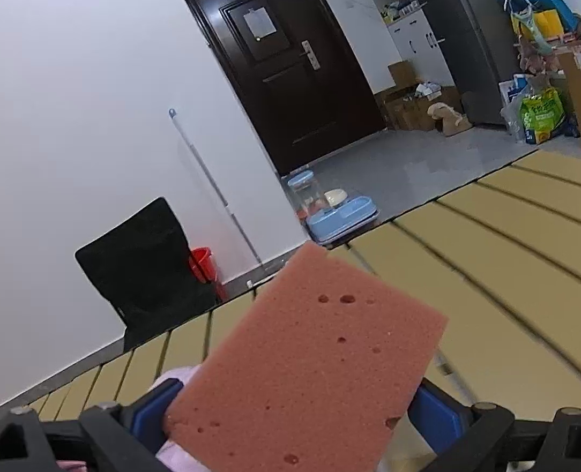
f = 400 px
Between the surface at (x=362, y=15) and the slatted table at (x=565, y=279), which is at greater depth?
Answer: The surface at (x=362, y=15).
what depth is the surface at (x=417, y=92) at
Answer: 330 centimetres.
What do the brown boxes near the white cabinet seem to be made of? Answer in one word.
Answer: Cardboard
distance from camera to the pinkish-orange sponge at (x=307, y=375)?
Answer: 12 centimetres.
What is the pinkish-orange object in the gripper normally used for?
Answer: Cleaning or wiping surfaces
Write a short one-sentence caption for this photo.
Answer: A gripper holds a pinkish-orange sponge above a tan slatted surface in a room with a dark door.
